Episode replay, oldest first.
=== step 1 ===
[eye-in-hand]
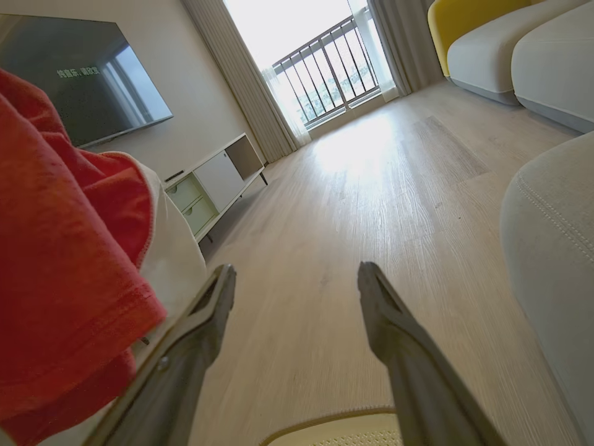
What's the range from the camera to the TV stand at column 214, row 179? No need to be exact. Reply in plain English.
Its depth is about 6 ft.
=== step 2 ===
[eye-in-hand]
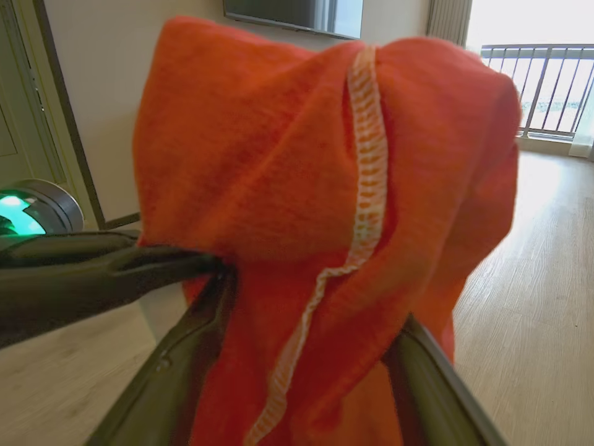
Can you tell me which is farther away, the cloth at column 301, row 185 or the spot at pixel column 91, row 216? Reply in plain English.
The spot at pixel column 91, row 216 is the more distant one.
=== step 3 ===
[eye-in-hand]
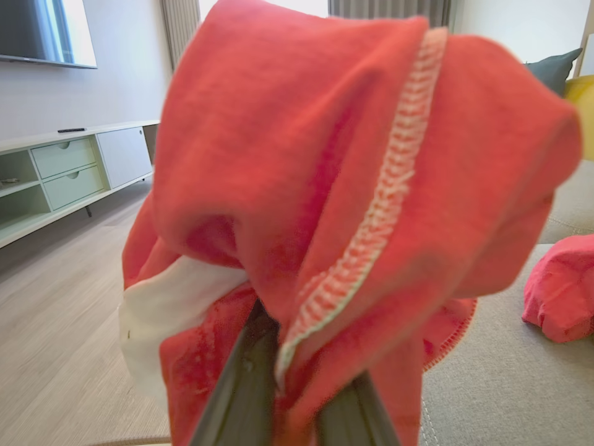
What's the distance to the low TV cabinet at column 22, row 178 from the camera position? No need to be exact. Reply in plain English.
Somewhere near 4 ft.
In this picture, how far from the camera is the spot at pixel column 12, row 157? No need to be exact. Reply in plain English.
Maybe 4 ft.
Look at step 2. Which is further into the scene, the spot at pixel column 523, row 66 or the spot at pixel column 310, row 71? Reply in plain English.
The spot at pixel column 523, row 66 is farther.
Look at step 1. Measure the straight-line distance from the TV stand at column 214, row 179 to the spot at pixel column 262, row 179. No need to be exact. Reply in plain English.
~3 ft
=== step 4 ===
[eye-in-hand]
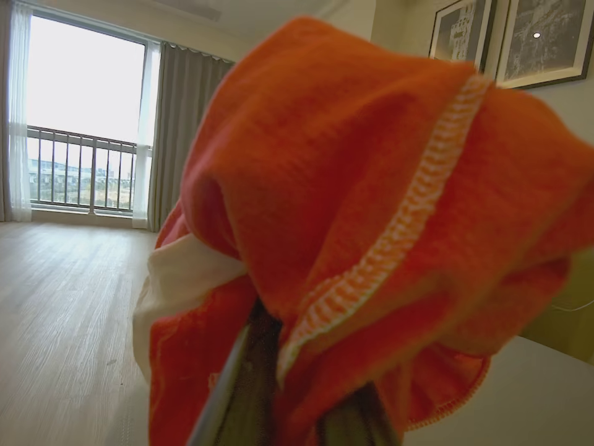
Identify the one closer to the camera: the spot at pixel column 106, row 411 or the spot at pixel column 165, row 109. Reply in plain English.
The spot at pixel column 106, row 411 is in front.
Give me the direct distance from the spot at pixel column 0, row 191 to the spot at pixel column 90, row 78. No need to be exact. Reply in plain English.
That's roughly 4 ft.
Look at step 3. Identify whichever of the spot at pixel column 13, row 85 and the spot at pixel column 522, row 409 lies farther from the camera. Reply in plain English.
The more distant is the spot at pixel column 13, row 85.
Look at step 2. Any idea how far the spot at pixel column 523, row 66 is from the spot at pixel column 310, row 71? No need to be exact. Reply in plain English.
I'd say 12 ft.
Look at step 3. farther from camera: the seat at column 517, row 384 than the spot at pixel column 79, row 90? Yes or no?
No
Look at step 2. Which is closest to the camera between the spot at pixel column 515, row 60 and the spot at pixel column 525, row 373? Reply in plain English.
The spot at pixel column 525, row 373 sits closer.
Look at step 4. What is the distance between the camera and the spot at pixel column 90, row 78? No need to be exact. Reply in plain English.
The spot at pixel column 90, row 78 sits about 10 ft away.
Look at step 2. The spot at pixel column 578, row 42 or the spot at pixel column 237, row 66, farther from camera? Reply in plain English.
The spot at pixel column 578, row 42 lies farther out.
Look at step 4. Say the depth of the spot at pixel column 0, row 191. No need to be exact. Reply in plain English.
8 ft from the camera.
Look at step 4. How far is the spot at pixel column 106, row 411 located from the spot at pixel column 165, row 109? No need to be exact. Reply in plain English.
I'd say 10 ft.
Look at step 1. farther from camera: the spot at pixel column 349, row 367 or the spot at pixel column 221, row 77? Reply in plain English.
My answer is the spot at pixel column 221, row 77.
